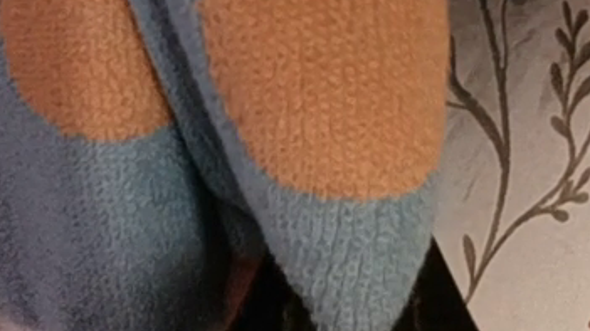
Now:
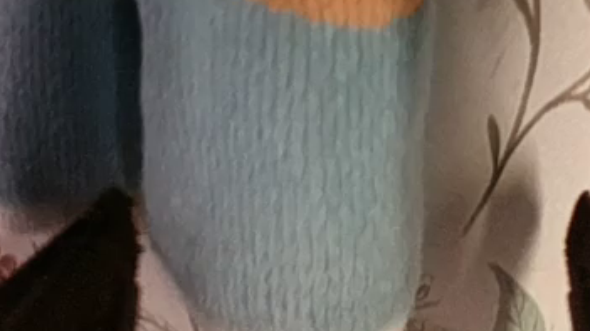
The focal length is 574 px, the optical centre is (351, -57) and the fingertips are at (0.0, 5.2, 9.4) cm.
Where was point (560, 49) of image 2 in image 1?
[529, 169]
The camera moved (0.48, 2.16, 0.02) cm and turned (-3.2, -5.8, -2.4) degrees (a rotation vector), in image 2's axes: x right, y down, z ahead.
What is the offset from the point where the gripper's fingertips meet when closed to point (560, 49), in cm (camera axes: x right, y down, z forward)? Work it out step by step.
Same point in image 1: (529, 169)
Lens distortion: too large to triangulate
Depth ≈ 10.7 cm
Right of the camera ≈ 4.1 cm
Down from the camera ≈ 2.1 cm
From the fingertips = (right, down, depth) − fingertips = (4.1, 2.1, 10.7) − (0.0, 5.2, 9.4) = (4.1, -3.1, 1.3) cm
Between the fingers? no
